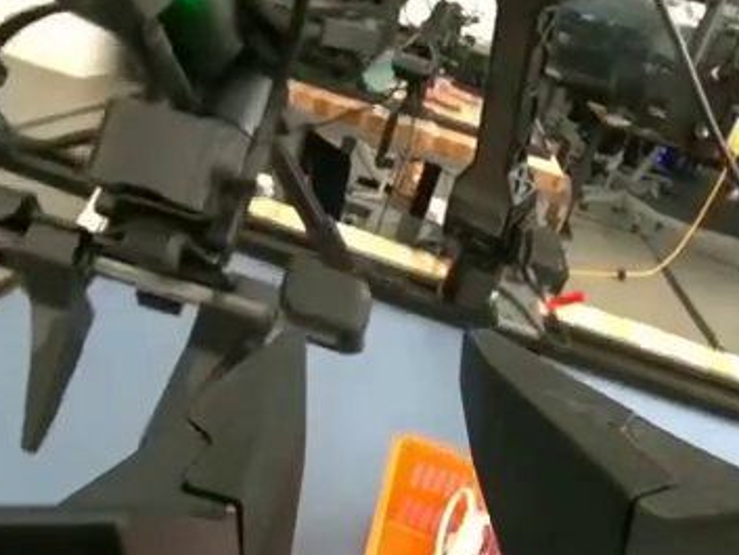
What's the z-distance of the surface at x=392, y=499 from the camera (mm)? Looks like 417 mm.
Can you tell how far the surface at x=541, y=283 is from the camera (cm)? Roughly 72.4 cm from the viewpoint.
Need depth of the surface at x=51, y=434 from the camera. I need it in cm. About 40.1 cm.
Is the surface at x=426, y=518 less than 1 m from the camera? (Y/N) Y
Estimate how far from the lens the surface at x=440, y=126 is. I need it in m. Its depth is about 1.609 m.
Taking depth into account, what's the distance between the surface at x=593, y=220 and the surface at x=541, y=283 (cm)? About 386.7 cm apart.
